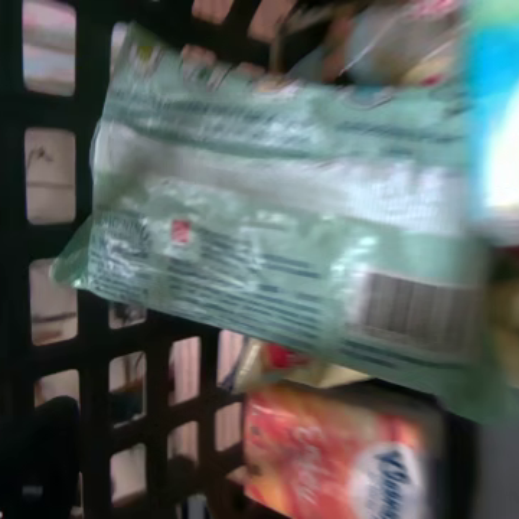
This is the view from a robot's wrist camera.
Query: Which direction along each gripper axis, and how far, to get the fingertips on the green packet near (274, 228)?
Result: left by 0.005 m, up by 0.035 m, forward by 0.021 m
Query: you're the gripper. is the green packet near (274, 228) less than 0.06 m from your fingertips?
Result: yep
